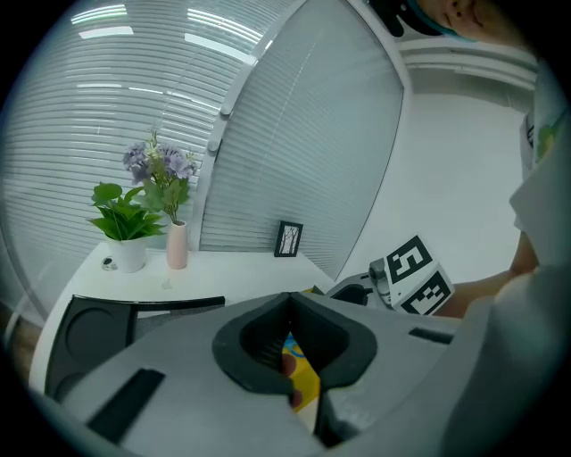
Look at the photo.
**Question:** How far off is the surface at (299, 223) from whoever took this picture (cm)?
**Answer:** 63.2

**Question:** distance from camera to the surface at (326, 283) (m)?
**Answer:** 0.491

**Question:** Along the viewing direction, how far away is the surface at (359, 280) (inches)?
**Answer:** 7.8

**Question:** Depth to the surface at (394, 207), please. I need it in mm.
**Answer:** 851

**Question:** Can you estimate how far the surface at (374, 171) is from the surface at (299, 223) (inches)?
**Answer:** 27.4

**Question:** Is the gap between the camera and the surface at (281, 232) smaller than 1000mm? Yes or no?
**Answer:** yes

